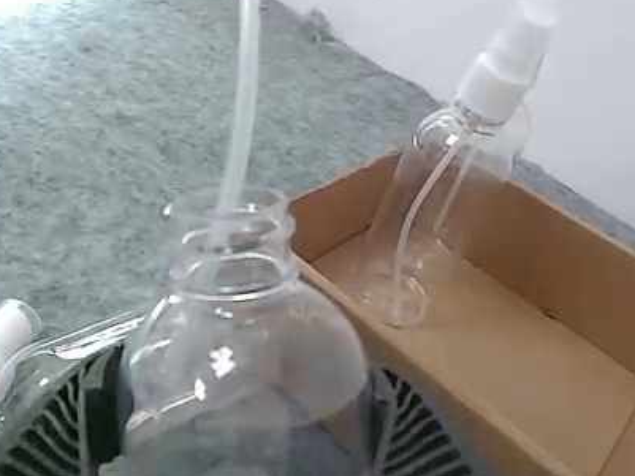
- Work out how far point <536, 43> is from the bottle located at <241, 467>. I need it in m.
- around 0.213 meters
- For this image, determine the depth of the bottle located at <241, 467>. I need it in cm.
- around 11.8 centimeters
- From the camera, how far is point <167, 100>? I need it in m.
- around 0.452 meters
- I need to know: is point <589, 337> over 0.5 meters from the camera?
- no
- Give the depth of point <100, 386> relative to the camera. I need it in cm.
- around 12.0 centimeters
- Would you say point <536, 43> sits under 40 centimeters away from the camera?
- yes
